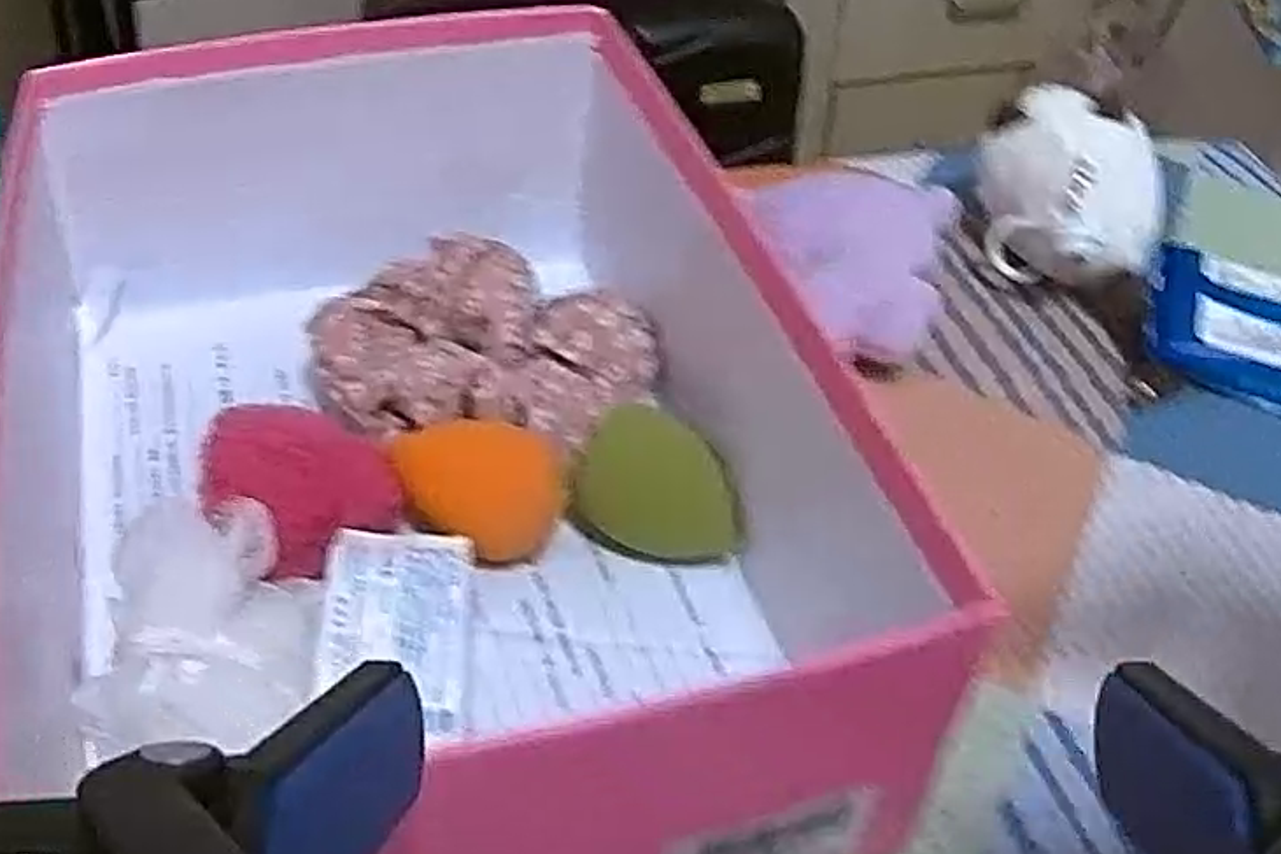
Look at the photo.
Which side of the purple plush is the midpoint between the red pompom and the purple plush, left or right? Left
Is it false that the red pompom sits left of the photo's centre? No
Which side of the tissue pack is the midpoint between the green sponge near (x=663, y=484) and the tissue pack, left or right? Right
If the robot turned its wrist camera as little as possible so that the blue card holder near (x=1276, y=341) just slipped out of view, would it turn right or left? Left
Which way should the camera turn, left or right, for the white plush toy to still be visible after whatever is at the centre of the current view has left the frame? Right
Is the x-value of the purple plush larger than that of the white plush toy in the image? No
